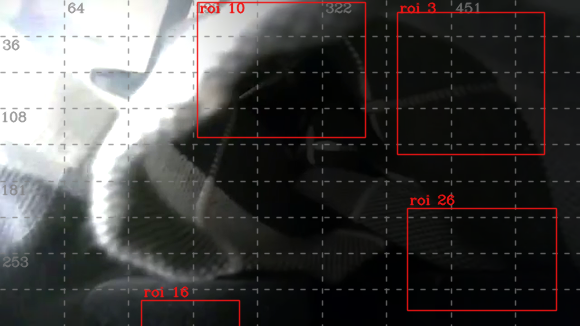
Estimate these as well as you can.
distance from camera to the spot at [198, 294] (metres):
0.036
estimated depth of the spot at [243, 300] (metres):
0.036
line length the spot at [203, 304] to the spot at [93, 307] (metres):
0.015
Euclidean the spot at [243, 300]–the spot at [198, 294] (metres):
0.005
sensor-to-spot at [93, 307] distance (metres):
0.037
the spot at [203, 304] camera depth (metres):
0.036
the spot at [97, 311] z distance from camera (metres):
0.037
